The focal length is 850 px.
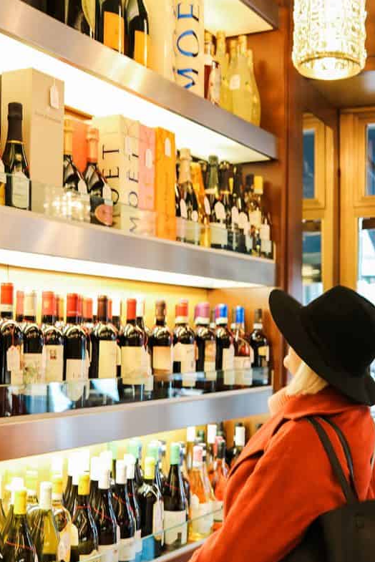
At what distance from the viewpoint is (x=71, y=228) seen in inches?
84.2

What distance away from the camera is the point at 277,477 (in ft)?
5.98

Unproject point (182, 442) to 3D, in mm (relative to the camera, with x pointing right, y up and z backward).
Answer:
(-18, -631, -3322)

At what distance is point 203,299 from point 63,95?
157cm

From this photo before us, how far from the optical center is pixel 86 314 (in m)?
2.44

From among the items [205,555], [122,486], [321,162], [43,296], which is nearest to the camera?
[205,555]

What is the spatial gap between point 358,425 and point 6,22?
1214 mm

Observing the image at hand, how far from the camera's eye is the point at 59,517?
7.91ft

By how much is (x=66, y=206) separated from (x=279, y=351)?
153 cm

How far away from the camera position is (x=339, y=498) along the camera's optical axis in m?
1.83

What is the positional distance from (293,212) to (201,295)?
521 mm

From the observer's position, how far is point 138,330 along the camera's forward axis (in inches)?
107

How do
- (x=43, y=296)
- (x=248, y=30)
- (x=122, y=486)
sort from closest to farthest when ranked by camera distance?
(x=43, y=296) → (x=122, y=486) → (x=248, y=30)

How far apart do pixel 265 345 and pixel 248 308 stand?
0.18m

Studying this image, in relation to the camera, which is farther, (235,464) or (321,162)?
(321,162)

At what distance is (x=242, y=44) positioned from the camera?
3394 millimetres

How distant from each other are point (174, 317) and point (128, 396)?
91 centimetres

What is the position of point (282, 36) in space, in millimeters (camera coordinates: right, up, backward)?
(392, 1010, -3477)

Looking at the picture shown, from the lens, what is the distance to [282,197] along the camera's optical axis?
351cm

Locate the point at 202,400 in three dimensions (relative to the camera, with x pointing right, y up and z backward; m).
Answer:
(0.05, -0.40, -2.84)

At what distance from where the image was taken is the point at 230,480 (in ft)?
6.58

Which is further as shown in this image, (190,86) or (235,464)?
(190,86)

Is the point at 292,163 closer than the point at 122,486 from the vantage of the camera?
No
